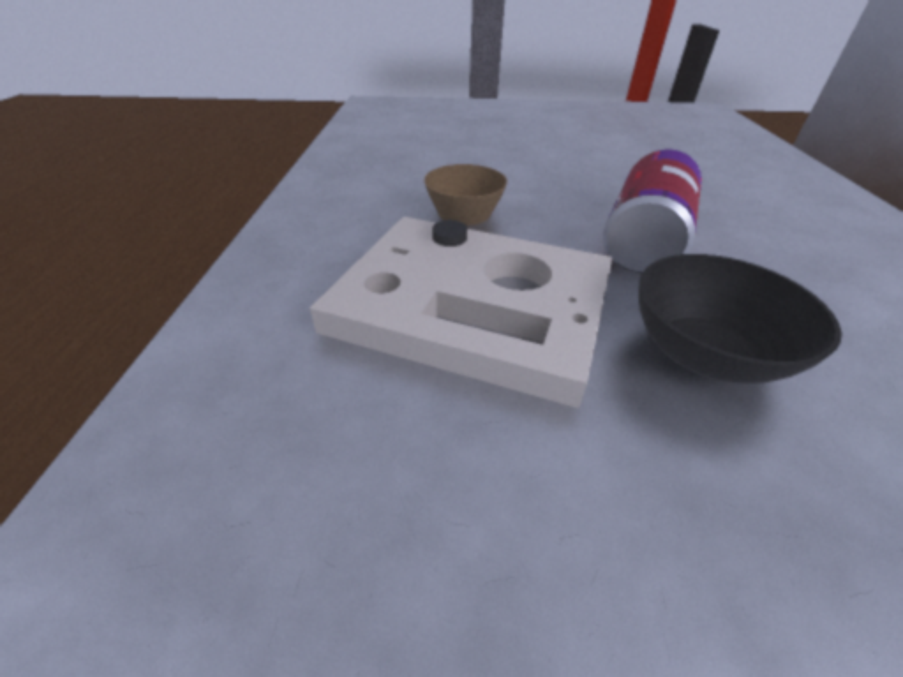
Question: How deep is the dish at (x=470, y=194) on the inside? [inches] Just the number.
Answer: 1.2

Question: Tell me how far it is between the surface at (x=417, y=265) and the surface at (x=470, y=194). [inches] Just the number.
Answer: 6.6

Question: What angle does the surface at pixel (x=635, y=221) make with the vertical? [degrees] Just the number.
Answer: 0

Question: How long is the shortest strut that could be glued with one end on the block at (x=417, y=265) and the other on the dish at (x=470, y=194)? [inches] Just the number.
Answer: 1.3

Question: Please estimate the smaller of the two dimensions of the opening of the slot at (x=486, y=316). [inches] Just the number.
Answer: 1.1

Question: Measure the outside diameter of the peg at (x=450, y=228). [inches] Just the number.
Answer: 1.1

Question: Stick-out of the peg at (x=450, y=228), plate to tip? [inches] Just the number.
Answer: 0.4

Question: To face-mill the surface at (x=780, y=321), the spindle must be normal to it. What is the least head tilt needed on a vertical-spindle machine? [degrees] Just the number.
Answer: 57

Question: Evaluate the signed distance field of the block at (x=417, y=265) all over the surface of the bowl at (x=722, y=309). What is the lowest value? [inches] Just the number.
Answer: 0.9

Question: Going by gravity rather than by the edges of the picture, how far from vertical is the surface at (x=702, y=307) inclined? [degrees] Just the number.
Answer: 47

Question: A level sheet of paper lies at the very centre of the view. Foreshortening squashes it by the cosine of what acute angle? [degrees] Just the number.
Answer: 48

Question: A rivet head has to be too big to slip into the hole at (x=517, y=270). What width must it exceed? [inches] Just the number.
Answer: 2.0

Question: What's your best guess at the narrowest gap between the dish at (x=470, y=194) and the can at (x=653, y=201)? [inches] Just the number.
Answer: 3.9

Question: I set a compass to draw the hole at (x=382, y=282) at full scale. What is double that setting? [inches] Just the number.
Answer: 1.0

